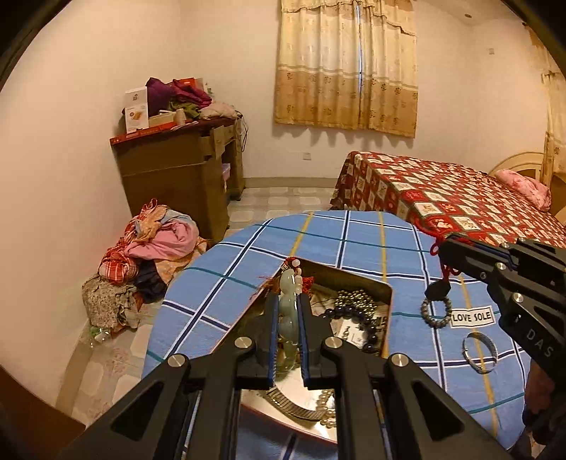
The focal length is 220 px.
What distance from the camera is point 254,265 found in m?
0.338

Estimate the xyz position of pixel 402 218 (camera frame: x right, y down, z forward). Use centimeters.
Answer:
(41.9, -9.1, 69.7)

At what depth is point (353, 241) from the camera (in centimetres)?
39.7

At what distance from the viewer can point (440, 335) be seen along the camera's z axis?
0.724 ft

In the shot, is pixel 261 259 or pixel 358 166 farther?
pixel 358 166

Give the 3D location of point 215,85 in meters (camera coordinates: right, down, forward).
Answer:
(-0.672, -1.531, 1.621)

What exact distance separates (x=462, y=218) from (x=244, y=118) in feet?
6.598

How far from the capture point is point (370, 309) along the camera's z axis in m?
0.258

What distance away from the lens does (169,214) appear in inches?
42.09

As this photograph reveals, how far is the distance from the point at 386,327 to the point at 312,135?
2136mm

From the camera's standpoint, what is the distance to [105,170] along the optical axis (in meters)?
0.832

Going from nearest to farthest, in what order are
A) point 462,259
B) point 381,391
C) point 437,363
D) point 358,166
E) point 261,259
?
point 381,391, point 462,259, point 437,363, point 261,259, point 358,166

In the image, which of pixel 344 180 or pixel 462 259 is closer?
pixel 462 259

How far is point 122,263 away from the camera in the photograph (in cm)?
84.1

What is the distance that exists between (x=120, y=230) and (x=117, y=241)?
0.229ft

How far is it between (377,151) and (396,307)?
2247 mm

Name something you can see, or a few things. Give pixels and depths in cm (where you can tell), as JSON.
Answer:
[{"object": "red patterned cover", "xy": [442, 198], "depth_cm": 62.8}, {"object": "silver bangle", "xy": [480, 352]}, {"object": "bead bracelet", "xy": [435, 311]}, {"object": "pale green jade pendant", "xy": [288, 311], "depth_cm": 11.0}, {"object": "wooden desk", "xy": [184, 169], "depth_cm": 101.1}, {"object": "open metal jewelry tin", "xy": [386, 294], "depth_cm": 25.5}]

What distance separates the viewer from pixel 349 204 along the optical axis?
1351mm
